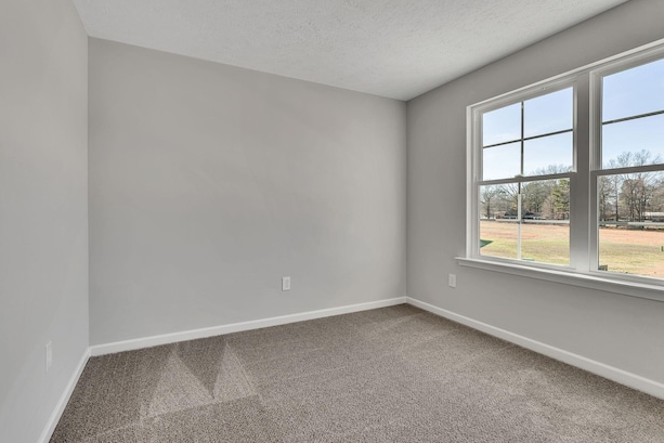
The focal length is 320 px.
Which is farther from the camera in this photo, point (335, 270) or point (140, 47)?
point (335, 270)

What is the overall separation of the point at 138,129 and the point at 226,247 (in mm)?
1180

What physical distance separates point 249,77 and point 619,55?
2745 mm

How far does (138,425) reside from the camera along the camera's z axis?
1645 mm

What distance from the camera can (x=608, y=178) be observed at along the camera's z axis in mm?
2229

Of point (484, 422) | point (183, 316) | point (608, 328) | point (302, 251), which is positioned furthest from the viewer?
point (302, 251)

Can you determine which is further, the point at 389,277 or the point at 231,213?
the point at 389,277

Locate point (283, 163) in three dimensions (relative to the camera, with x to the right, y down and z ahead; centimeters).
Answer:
(-47, -57, 308)

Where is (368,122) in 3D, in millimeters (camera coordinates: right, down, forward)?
(410, -1106, 3587)

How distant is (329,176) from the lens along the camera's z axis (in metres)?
3.36

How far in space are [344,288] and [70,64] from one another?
288 centimetres

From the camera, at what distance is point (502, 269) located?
279 centimetres

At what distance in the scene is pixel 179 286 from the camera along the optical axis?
2663mm

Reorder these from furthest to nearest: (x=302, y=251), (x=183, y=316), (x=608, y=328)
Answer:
(x=302, y=251)
(x=183, y=316)
(x=608, y=328)

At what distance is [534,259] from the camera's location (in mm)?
2657

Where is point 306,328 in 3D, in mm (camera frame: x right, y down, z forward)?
(-246, 1003, 3007)

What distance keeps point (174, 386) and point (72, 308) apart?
789 millimetres

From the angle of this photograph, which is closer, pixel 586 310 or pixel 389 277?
pixel 586 310

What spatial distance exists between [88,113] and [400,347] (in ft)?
9.83

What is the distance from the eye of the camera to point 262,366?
2273 millimetres

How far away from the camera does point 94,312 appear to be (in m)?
2.38

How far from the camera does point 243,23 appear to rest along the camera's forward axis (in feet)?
7.26

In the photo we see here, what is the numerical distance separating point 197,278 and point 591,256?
3.03m
